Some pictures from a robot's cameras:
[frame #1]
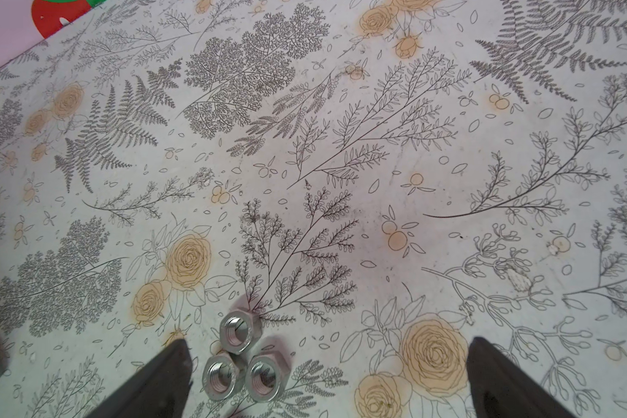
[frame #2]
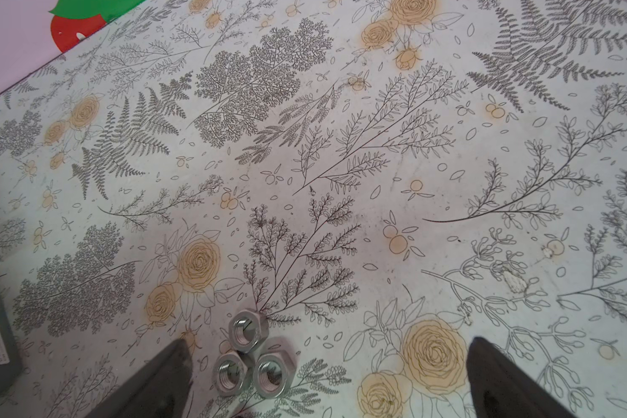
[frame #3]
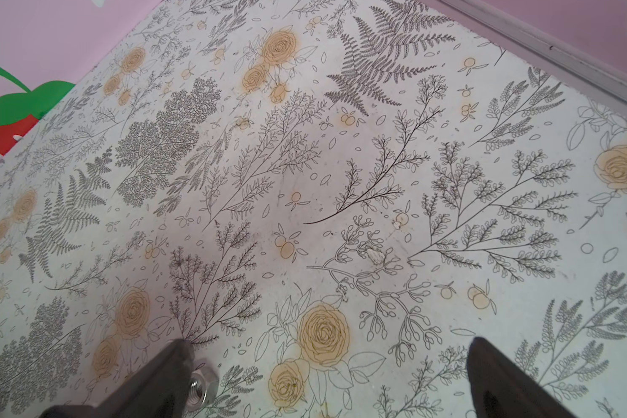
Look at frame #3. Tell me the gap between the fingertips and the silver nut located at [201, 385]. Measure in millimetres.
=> Approximately 181 millimetres
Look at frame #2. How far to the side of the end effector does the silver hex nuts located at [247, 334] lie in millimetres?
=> Left: 58 millimetres
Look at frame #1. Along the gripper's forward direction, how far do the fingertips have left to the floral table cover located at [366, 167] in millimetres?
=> Approximately 135 millimetres
